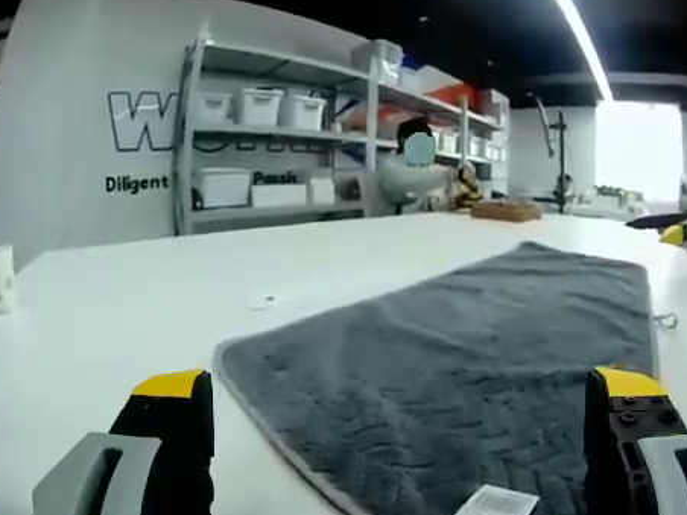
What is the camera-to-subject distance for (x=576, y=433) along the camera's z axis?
13.7 cm

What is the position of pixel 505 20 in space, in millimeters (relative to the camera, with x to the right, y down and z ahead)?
(1694, -2643, 2525)

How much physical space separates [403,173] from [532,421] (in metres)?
1.644

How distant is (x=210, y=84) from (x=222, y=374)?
8.652 feet

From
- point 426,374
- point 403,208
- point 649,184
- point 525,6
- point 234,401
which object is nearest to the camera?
point 234,401

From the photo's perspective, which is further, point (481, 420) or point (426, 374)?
point (426, 374)

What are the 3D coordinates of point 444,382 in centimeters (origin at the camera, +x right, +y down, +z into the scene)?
(7.2, 9.4, 22.0)

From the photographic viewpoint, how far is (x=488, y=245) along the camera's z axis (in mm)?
747

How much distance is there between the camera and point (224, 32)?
2.153 meters

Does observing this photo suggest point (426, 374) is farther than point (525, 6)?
No

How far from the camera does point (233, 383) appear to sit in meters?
0.220

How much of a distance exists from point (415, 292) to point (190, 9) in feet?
9.611

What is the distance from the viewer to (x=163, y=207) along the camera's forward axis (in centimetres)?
221.8

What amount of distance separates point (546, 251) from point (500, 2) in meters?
3.189

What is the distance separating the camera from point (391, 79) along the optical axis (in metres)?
2.678

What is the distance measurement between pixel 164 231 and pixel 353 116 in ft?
7.155

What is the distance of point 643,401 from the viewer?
2.26 inches

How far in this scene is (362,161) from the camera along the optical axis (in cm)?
326.2

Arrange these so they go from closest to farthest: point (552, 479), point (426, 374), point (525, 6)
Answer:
point (552, 479) < point (426, 374) < point (525, 6)

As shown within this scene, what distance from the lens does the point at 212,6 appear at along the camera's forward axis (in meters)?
1.994

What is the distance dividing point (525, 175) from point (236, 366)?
6328 mm

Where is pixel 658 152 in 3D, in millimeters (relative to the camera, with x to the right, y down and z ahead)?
(5333, -1734, 3292)
